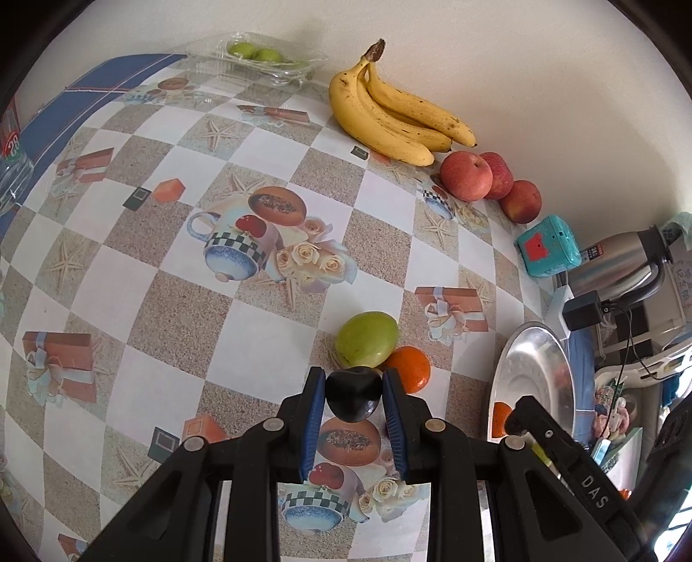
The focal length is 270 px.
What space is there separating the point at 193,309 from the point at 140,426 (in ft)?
0.306

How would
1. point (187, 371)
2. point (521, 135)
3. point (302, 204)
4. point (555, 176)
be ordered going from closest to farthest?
point (187, 371)
point (302, 204)
point (521, 135)
point (555, 176)

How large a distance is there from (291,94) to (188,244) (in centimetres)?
27.5

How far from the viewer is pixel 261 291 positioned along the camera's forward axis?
0.189 meters

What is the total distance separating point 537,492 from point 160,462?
20.1cm

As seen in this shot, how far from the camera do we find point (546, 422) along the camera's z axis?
118 millimetres

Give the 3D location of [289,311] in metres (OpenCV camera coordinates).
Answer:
(-0.045, 0.005, 0.193)

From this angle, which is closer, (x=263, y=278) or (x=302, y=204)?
(x=263, y=278)

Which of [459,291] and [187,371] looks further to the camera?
[459,291]

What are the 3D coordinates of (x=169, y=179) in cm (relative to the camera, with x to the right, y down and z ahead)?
(-16.5, -11.4, 18.0)

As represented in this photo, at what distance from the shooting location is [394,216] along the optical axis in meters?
0.260

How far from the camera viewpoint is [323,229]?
0.742 ft

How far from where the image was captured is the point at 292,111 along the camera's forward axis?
0.267 m

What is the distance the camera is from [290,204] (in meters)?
0.220

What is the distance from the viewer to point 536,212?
349 mm

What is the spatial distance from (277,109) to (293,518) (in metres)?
0.419

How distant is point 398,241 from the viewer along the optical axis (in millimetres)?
252

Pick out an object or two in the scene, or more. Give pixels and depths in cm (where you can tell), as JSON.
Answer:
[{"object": "green mango", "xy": [366, 339], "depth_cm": 17.3}, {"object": "steel flask", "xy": [622, 259]}, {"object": "dark plum", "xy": [352, 397], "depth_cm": 11.2}, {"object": "teal toy box", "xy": [546, 247], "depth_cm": 31.2}]
